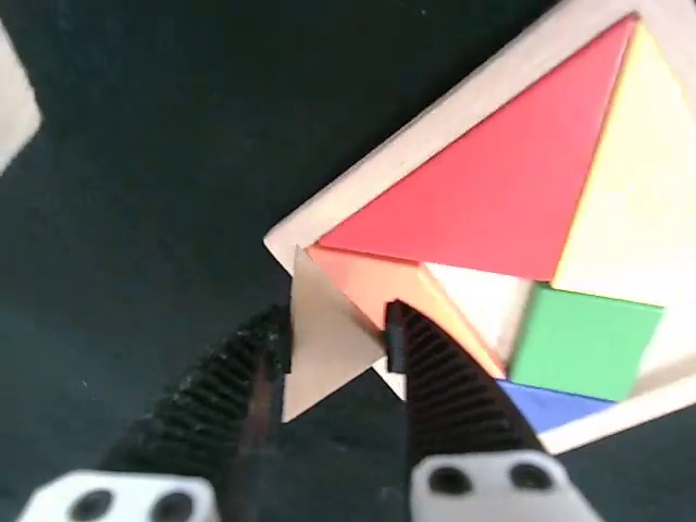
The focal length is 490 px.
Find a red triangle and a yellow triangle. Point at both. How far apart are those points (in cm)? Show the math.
Red triangle: at (489, 190), depth ~ 13.9 cm
Yellow triangle: at (643, 208), depth ~ 13.5 cm
Offset across the image ~ 4.1 cm
Depth offset = 13.9 - 13.5 = 0.4 cm
Straight-line distance = sqrt(offset across the image**2 + depth offset**2) = sqrt(4.1**2 + 0.4**2) = 4.1 cm
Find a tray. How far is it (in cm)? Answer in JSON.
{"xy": [435, 114], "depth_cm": 13.2}
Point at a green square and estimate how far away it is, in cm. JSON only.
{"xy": [587, 343], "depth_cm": 15.3}
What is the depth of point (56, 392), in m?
0.21
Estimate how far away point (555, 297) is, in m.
0.15
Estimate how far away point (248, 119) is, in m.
0.15
